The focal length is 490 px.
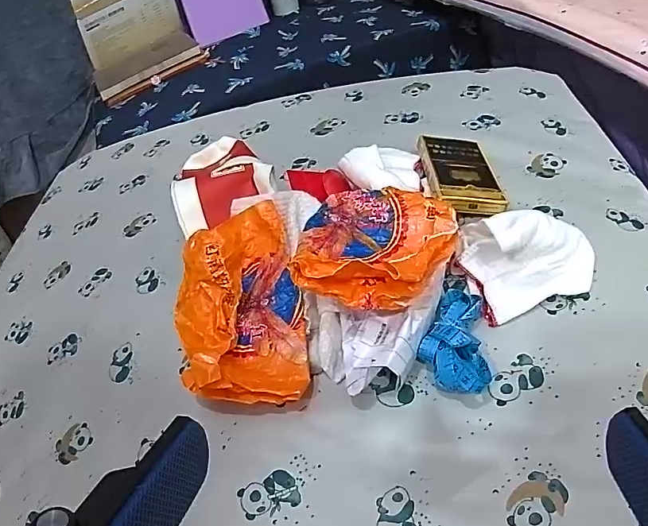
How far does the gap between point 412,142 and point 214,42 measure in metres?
0.67

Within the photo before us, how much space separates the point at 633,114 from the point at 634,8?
180 mm

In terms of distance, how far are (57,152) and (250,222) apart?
802mm

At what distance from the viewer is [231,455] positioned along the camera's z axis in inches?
10.62

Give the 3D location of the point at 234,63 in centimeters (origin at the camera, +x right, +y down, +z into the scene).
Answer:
(-16.5, -34.6, 80.2)

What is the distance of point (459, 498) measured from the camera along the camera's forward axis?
221 mm

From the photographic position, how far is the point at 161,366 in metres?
0.33

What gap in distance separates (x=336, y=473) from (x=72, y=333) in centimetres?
26.2

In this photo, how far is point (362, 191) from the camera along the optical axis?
0.32 m

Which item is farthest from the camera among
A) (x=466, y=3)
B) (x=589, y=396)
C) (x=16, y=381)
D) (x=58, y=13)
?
(x=58, y=13)

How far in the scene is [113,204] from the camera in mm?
512

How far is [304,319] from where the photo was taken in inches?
12.14

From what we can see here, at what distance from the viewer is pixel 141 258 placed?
0.42 metres

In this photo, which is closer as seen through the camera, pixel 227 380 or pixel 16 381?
pixel 227 380

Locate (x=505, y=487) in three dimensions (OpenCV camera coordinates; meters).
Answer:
(0.089, 0.115, 0.218)

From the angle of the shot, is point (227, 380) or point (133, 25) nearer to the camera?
point (227, 380)

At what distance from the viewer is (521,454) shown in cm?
22.8

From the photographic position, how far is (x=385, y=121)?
48.9cm

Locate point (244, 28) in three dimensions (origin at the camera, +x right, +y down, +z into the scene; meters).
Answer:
(-0.182, -0.489, 0.939)

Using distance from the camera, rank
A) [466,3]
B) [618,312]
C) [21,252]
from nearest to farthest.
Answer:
1. [618,312]
2. [21,252]
3. [466,3]

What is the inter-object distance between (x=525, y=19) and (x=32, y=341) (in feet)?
2.36

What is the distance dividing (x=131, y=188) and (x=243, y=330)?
0.965 ft

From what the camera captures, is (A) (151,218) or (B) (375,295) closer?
(B) (375,295)
